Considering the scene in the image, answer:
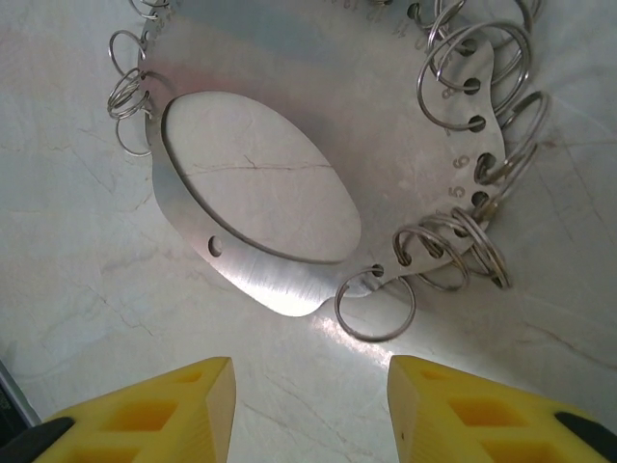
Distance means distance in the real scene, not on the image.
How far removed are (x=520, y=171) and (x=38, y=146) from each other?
312 mm

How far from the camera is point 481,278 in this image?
0.099 metres

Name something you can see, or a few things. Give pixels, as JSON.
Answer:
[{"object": "keyring", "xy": [412, 311]}]

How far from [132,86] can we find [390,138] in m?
0.147

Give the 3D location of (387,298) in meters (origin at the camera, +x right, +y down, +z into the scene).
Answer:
(0.026, 0.020, 0.117)

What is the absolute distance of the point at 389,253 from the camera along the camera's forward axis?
11.5 cm

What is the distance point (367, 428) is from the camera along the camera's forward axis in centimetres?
12.5

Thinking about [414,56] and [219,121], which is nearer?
[414,56]

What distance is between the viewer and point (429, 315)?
109mm

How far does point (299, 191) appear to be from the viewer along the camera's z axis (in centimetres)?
13.4

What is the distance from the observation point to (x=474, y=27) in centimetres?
9.6

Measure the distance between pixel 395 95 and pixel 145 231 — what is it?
14.5cm

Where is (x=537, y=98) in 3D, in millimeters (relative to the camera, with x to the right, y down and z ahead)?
(56, -32, 89)

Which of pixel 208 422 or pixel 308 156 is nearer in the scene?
pixel 208 422

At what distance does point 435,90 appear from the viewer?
4.06 inches

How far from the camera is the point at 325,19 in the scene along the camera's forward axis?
122 millimetres

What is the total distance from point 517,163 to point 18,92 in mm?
349

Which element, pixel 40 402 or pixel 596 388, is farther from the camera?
pixel 40 402
